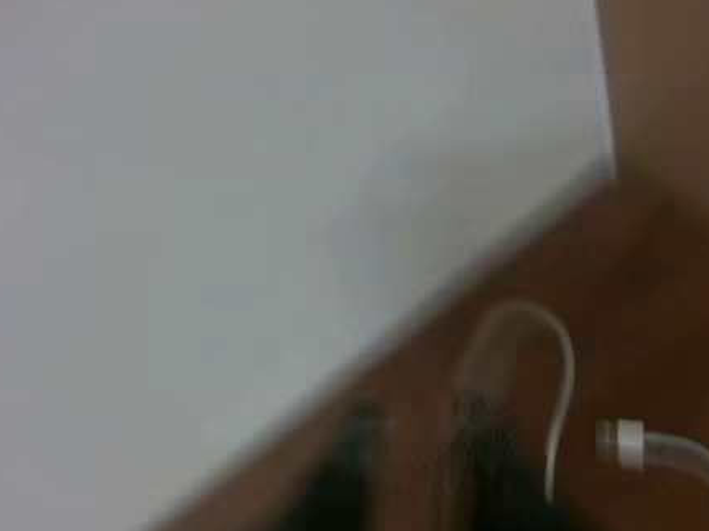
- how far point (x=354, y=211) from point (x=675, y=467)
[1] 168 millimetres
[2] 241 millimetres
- 2
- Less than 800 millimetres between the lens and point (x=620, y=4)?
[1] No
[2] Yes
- 2
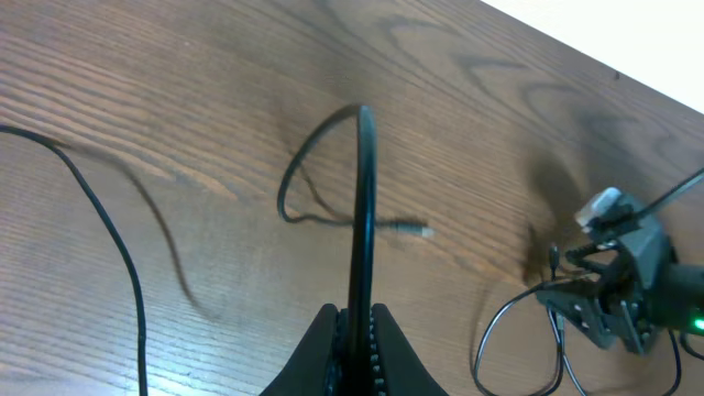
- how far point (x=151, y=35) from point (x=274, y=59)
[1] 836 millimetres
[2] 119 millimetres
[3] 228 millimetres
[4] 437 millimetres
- 2
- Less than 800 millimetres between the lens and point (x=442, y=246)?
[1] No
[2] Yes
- 2
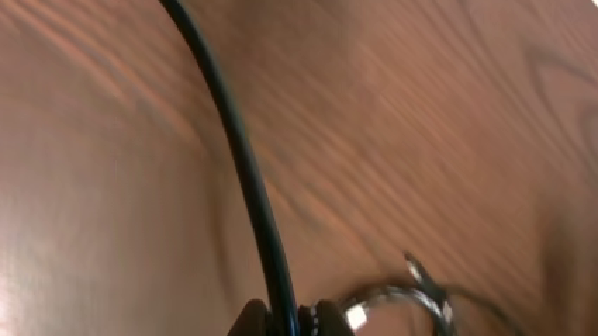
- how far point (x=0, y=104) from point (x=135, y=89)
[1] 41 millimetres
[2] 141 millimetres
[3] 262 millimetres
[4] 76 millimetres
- 4
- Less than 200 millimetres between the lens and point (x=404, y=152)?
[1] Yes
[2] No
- 2
